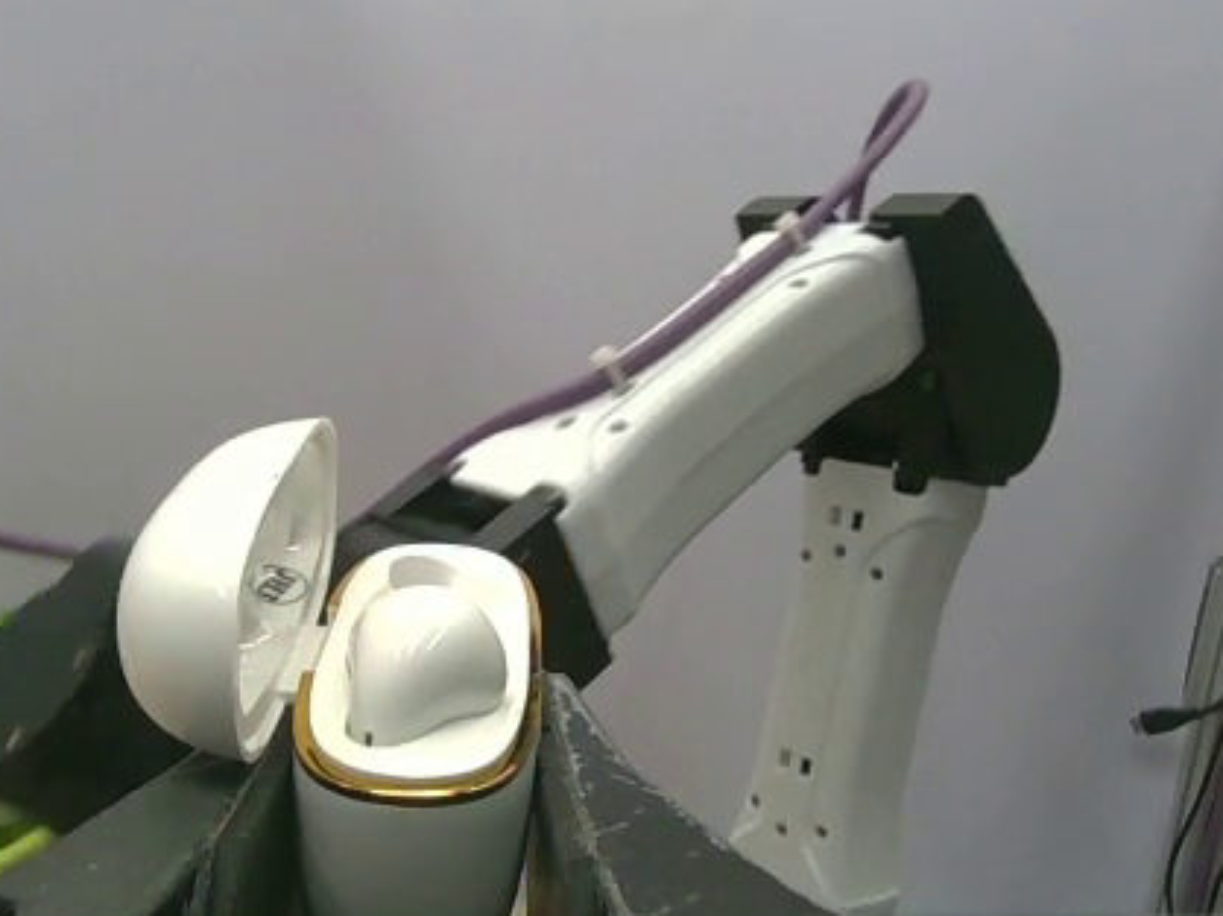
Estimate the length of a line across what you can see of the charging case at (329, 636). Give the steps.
Physical span ~ 5.1 cm
Opposite edges: (202, 463), (516, 892)
Apparent span = sqrt((516 - 202)**2 + (892 - 463)**2) = 532 px
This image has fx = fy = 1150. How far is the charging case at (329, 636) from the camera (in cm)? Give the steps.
Distance from the camera = focal length * physical span / apparent span = 1150 * 5.1 / 532 = 11.0 cm
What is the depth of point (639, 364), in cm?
37.3
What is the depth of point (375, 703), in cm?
10.2
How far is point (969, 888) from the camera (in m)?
0.773
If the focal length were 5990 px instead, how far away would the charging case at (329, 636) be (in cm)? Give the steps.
Distance from the camera = focal length * physical span / apparent span = 5990 * 5.1 / 532 = 57.4 cm
